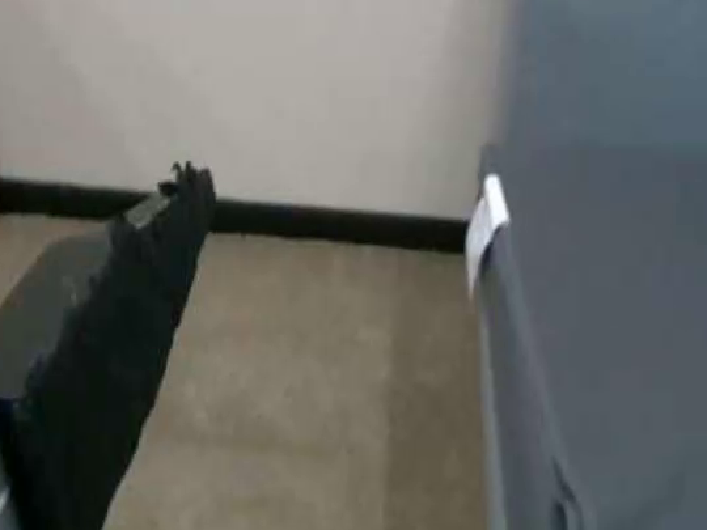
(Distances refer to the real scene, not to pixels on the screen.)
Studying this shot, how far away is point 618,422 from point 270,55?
0.713m

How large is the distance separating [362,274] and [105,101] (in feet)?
1.529

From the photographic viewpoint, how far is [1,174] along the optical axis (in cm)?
114.6

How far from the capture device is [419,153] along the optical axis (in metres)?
1.048

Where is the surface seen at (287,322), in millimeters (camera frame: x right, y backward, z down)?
(-97, -1007, 64)

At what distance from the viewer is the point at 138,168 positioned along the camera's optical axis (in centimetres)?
111.4

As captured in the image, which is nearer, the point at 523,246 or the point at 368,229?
the point at 523,246

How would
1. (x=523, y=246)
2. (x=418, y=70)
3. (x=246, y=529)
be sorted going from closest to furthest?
(x=523, y=246), (x=246, y=529), (x=418, y=70)

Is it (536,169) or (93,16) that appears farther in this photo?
(93,16)

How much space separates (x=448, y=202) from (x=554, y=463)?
2.225ft

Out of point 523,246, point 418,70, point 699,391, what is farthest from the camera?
point 418,70

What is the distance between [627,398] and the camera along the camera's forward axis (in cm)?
46.9

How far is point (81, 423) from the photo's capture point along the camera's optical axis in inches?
3.52

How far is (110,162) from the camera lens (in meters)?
1.114

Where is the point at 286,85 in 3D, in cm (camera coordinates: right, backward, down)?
(-10.3, -101.9, -21.6)

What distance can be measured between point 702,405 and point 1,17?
103.9 cm

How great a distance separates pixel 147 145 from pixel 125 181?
70mm

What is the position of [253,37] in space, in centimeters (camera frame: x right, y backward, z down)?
(-15.1, -98.7, -26.5)

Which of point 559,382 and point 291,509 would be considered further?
point 291,509

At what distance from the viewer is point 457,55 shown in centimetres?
96.5

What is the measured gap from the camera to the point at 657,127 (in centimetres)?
77.1

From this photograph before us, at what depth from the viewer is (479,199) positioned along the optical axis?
703 millimetres

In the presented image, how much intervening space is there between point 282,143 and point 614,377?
69.9 cm
